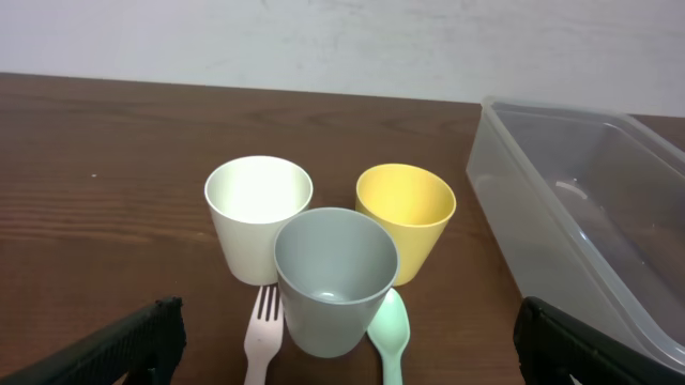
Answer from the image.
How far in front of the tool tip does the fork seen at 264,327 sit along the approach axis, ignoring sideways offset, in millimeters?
Around 112mm to go.
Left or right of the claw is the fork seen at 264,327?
Looks like left.
